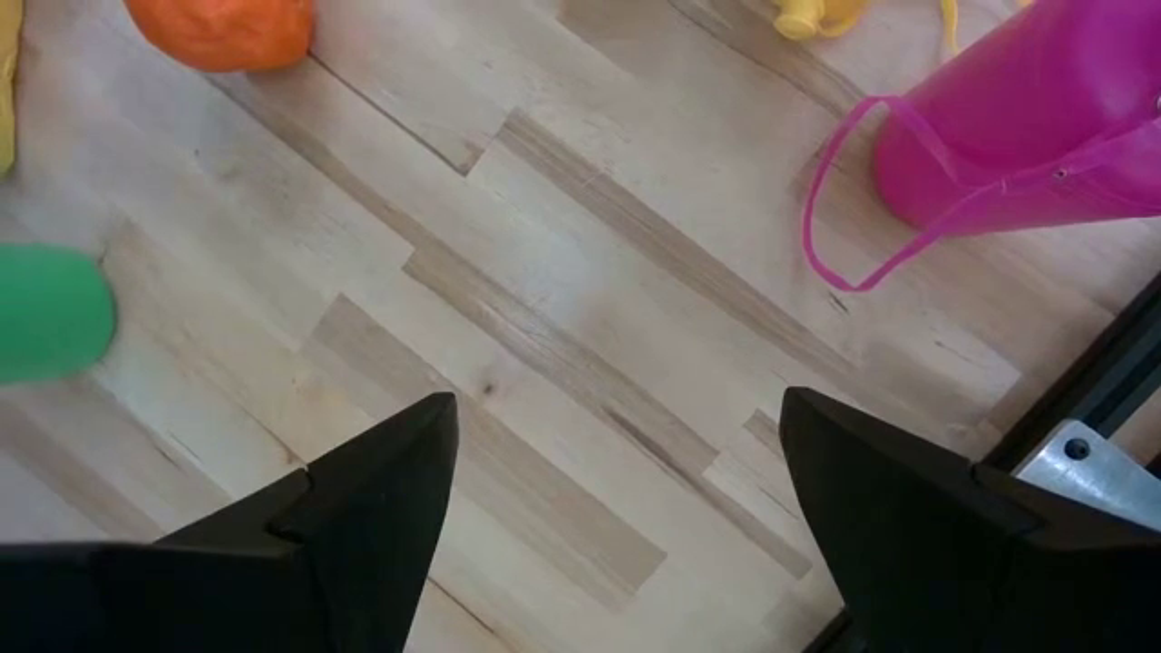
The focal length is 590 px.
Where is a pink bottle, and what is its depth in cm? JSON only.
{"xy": [1018, 147], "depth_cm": 16.4}
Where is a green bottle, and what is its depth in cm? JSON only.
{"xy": [58, 314], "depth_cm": 29.4}
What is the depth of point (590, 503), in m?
0.30
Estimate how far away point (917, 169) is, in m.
0.22
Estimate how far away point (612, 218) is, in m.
0.29
